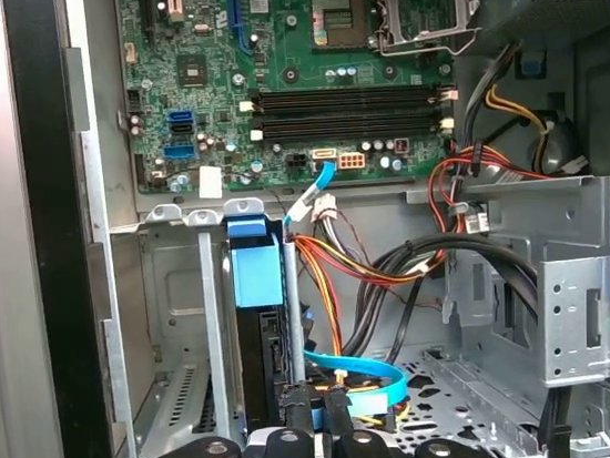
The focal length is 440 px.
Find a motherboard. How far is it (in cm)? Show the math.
Position in the image: (258, 79)
Opposite edges: (126, 84), (450, 84)
Apparent size = 450 - 126 = 324 px
Real size ≈ 24.2 cm
Depth = focal length · real size / apparent size = 440 · 24.2 / 324 = 32.9 cm
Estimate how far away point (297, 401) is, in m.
0.161
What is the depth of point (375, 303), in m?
0.302
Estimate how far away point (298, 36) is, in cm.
32.6
